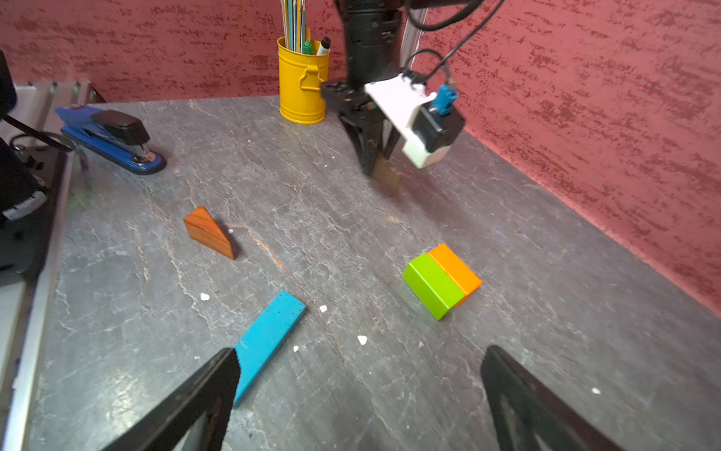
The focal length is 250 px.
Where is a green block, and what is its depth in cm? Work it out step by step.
Location: (434, 287)
Endpoints: (418, 297), (445, 272)
Apparent size = √((445 − 418)² + (297 − 272)²) = 37 px
Real size ≈ 3.9 cm
Distance = focal length × real size / apparent size = 250 × 3.9 / 37 = 26.4 cm
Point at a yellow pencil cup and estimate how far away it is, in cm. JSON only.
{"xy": [304, 69], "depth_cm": 43.2}
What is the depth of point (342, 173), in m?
0.416
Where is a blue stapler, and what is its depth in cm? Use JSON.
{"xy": [111, 132], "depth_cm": 31.2}
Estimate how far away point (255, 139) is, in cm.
43.6
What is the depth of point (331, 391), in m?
0.215
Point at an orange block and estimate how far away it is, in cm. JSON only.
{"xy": [441, 254], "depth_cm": 29.8}
